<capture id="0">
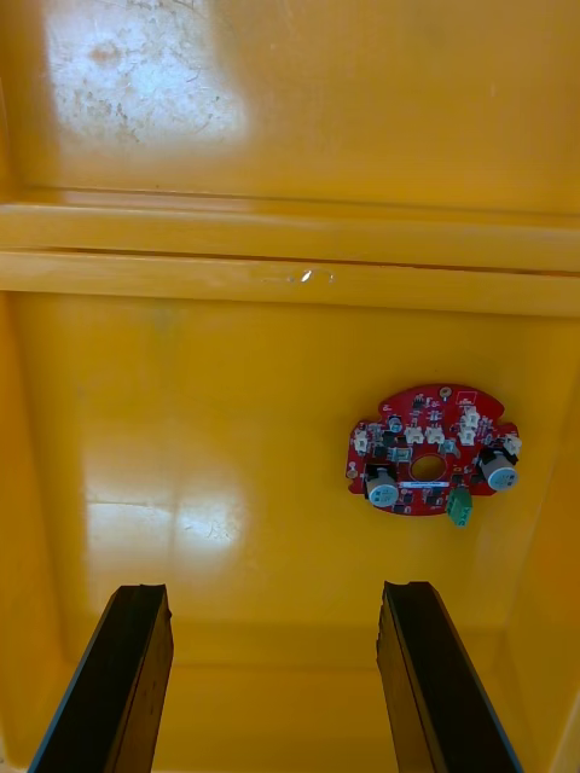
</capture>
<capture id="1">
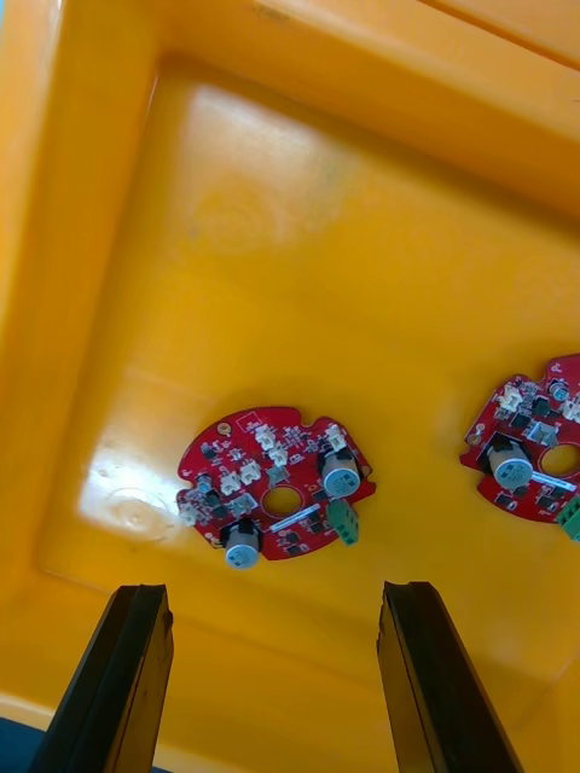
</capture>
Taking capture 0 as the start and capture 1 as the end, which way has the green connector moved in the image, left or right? left
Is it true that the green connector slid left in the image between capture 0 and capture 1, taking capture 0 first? yes
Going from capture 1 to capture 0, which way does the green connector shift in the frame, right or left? right
